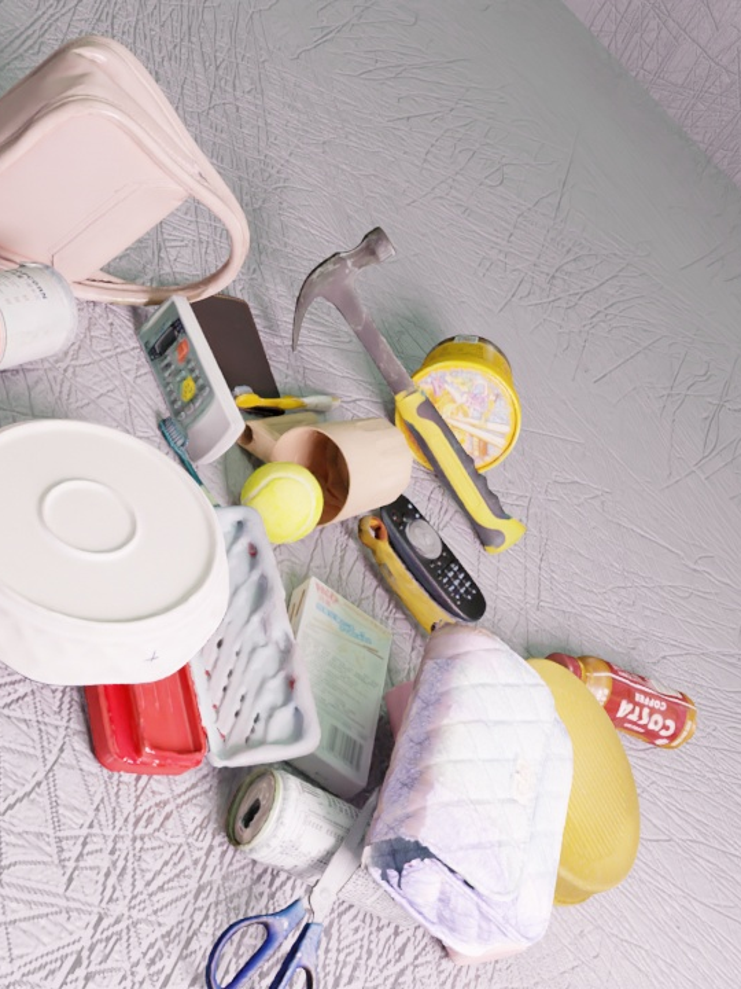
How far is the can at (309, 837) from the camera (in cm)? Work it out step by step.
Edge pixels: (227, 827), (415, 922)
Real size across the line of sight ≈ 13.9 cm
Apparent size = √((415 − 227)² + (922 − 827)²) = 211 px
Focal length ≈ 1260 px
Distance = focal length × real size ÷ apparent size = 1260 × 13.9 ÷ 211 = 83.0 cm
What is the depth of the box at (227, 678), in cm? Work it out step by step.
Edge pixels: (215, 507), (215, 767)
Real size across the line of sight ≈ 17.6 cm
Apparent size = 767 − 507 = 260 px
Distance = focal length × real size ÷ apparent size = 1260 × 17.6 ÷ 260 = 85.3 cm
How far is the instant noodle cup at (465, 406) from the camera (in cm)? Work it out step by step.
Edge pixels: (477, 336), (478, 470)
Real size across the line of sight ≈ 13.2 cm
Apparent size = √((478 − 477)² + (470 − 336)²) = 134 px
Distance = focal length × real size ÷ apparent size = 1260 × 13.2 ÷ 134 = 124.1 cm
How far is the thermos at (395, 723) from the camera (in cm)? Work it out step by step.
Edge pixels: (384, 696), (493, 962)
Real size across the line of sight ≈ 20.6 cm
Apparent size = √((493 − 384)² + (962 − 696)²) = 287 px
Distance = focal length × real size ÷ apparent size = 1260 × 20.6 ÷ 287 = 90.4 cm
